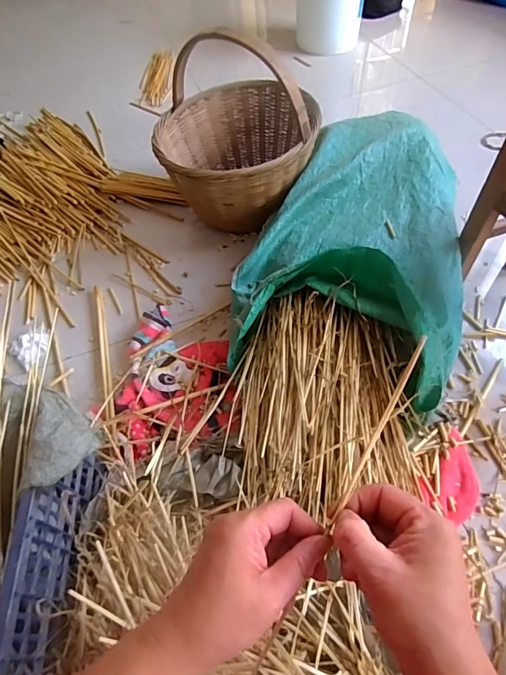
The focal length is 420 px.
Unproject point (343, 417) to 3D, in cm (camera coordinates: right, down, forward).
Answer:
(15.3, 13.6, 70.8)

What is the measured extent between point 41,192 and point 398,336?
45.63 inches

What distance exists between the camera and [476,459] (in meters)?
0.777

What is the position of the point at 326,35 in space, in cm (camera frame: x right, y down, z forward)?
(31.0, -126.9, 175.1)

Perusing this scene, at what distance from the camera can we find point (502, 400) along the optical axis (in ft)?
2.755

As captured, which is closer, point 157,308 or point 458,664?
point 458,664

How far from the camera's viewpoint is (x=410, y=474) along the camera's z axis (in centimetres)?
69.5

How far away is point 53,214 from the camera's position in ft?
4.106

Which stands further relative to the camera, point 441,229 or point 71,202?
point 71,202

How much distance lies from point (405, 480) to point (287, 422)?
218 mm

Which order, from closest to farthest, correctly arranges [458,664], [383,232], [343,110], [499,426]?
[458,664]
[499,426]
[383,232]
[343,110]

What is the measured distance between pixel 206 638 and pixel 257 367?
1.855 ft

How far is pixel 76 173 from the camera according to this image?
135.9 cm

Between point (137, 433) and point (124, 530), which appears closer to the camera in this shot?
point (124, 530)

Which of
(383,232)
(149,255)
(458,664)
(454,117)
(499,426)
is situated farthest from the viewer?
(454,117)

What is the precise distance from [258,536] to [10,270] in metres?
1.149

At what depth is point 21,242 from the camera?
119.8 centimetres

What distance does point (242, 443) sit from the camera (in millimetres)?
726

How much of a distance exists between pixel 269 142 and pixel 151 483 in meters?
1.029

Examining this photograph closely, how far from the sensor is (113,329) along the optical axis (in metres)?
1.010

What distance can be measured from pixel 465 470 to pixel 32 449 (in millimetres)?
707

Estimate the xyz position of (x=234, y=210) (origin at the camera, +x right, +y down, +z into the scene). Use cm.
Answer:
(-4.6, -31.4, 102.8)

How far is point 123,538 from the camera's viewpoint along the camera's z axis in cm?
61.0
